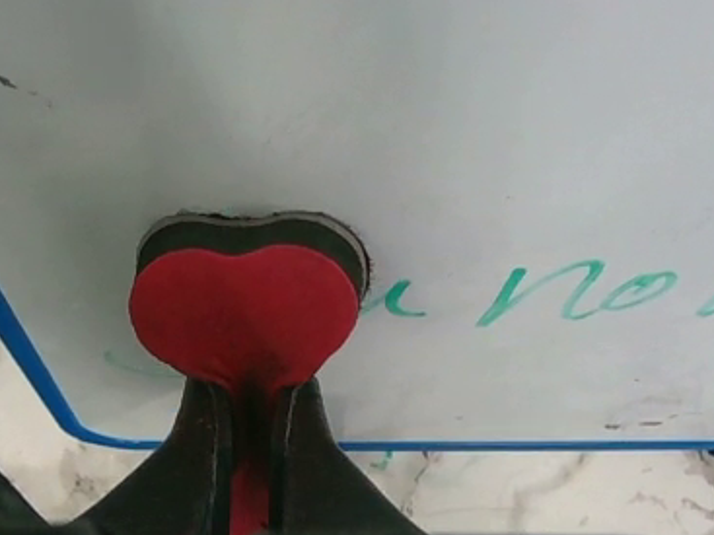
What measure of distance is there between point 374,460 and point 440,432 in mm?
43

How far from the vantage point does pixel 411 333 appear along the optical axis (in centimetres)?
16.5

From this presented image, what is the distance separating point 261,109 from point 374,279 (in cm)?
4.9

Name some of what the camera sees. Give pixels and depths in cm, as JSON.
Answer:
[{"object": "red eraser", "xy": [244, 308], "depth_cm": 11.6}, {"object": "green writing", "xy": [604, 290], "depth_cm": 15.3}, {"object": "whiteboard", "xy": [351, 16], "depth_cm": 9.1}]

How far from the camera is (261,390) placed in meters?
0.124

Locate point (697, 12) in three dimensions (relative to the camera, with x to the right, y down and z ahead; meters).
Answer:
(0.040, -0.030, 0.094)

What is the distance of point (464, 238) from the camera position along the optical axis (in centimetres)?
13.3

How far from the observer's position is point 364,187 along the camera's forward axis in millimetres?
119

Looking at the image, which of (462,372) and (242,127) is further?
(462,372)

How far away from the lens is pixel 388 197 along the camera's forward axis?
0.122 meters

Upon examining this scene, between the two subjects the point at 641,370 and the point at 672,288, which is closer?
the point at 672,288

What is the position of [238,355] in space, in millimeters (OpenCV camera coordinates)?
(-19, 14, 120)

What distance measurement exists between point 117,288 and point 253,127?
0.166 ft

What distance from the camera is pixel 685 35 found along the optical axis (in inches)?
3.84

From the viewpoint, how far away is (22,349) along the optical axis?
16.1cm

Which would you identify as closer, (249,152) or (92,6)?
(92,6)

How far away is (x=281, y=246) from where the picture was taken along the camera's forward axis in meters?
0.113

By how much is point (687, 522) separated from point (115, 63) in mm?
271
